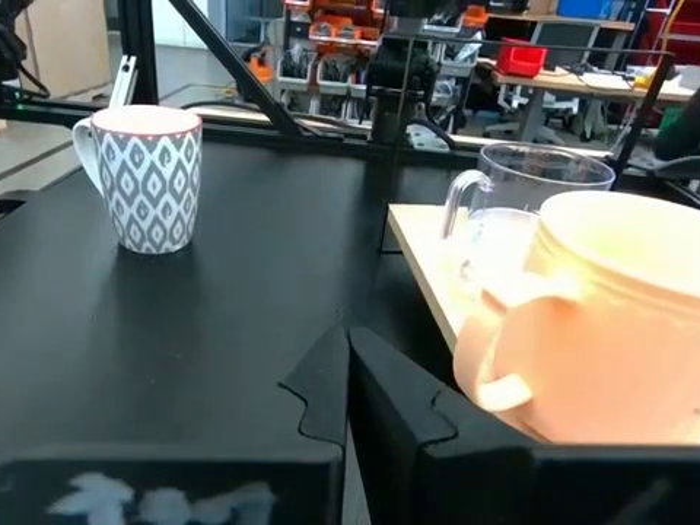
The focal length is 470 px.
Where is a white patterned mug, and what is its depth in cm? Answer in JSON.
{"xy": [136, 140], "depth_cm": 33.9}
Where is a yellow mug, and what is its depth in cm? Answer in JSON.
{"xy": [608, 349], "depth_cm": 15.3}
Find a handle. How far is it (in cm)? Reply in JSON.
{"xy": [524, 293], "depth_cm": 15.6}
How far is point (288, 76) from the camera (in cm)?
248.8
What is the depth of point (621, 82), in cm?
219.3
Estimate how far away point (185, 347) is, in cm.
30.3
